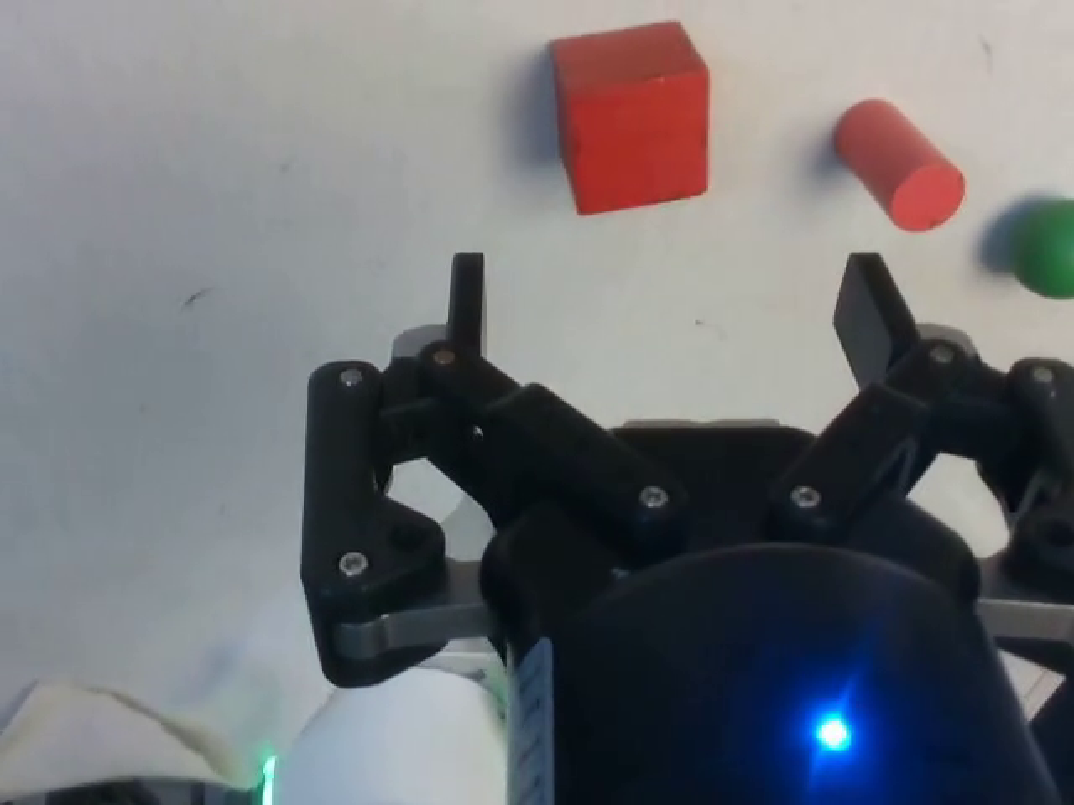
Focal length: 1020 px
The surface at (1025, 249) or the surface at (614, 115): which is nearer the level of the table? The surface at (1025, 249)
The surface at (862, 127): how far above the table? 1.6cm
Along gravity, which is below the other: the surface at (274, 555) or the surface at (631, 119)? The surface at (274, 555)
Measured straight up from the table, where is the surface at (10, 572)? 0.0cm
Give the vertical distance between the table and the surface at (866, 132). 2.0cm
